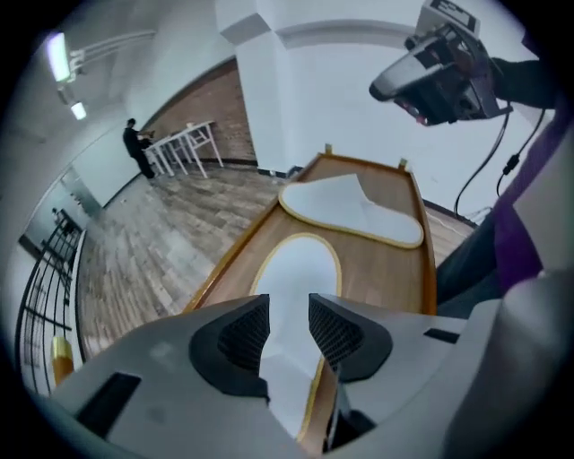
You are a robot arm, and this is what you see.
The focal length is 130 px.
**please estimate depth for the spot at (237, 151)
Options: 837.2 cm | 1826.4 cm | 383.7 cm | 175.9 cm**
175.9 cm

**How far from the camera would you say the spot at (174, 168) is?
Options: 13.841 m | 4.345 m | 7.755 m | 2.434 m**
2.434 m

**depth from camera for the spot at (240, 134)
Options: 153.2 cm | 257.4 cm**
153.2 cm

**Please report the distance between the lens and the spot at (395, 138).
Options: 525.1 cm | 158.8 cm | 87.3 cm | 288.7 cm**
87.3 cm

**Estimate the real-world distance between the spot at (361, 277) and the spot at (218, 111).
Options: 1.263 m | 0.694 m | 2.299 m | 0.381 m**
2.299 m

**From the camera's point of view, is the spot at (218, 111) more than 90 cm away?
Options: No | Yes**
Yes

